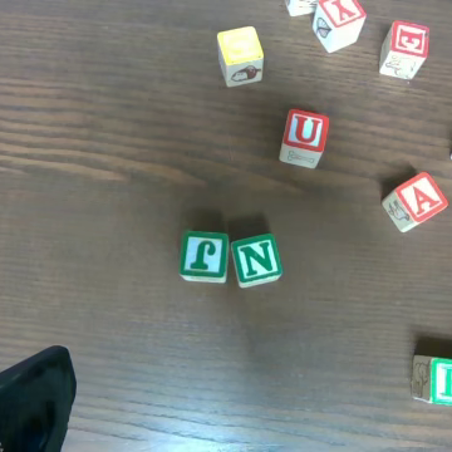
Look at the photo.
**Question:** The yellow block at (239,43) narrower than 6.7 centimeters? (Y/N)
**Answer:** Y

**Question:** in this photo, which way does the green-lettered cube at (206,245) have to slide to end up at the red-lettered cube at (414,201): right or left?
**Answer:** right

**Question:** Moving the red-lettered cube at (414,201) horizontally to reach the yellow block at (239,43): right or left?
**Answer:** left

**Question:** Judging by the image, which way, down or up, should the green-lettered cube at (206,245) go to reach the yellow block at (239,43)?
**Answer:** up

